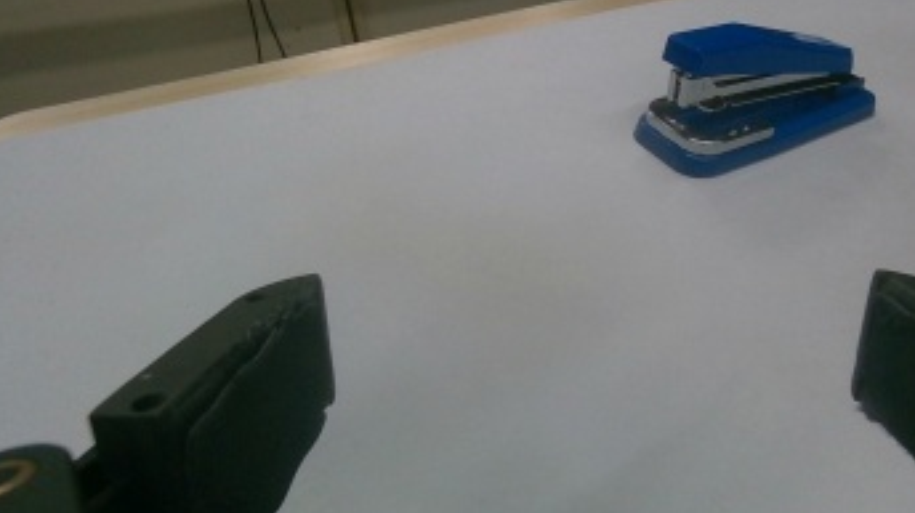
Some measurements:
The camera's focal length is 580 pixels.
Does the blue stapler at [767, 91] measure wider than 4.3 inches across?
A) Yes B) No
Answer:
B) No
